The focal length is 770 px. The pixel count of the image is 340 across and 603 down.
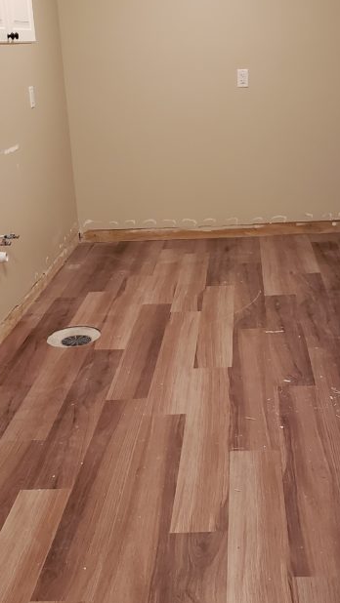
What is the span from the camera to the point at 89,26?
17.6 ft

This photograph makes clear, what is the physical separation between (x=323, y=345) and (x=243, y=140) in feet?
7.64

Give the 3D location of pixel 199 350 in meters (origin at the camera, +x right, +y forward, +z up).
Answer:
(0.14, 3.71, -0.24)

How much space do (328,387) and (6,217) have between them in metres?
1.98

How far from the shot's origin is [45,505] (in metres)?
2.54

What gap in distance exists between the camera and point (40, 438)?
9.78 feet

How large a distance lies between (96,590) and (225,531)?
446 mm

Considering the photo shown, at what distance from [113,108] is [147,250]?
1044 millimetres

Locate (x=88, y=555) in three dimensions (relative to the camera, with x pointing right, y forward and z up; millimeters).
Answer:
(-242, 2286, -755)

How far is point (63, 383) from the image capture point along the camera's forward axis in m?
3.45

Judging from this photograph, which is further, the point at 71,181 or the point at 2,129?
the point at 71,181

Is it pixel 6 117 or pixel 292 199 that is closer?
pixel 6 117

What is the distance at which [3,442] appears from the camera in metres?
2.97

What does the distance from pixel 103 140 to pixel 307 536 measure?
3901 millimetres

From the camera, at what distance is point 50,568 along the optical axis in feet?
7.34

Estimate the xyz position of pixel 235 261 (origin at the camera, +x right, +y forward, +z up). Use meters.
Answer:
(0.44, 5.11, 0.26)

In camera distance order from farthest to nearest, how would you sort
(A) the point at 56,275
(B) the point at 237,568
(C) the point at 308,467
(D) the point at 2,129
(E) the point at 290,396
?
1. (A) the point at 56,275
2. (D) the point at 2,129
3. (E) the point at 290,396
4. (C) the point at 308,467
5. (B) the point at 237,568

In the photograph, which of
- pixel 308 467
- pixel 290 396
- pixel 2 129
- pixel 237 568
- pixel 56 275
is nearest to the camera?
pixel 237 568

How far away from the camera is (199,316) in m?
4.16

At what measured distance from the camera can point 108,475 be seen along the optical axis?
2.70m

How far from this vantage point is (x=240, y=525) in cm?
238

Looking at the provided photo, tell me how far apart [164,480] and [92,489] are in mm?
249

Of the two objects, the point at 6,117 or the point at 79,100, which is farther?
the point at 79,100
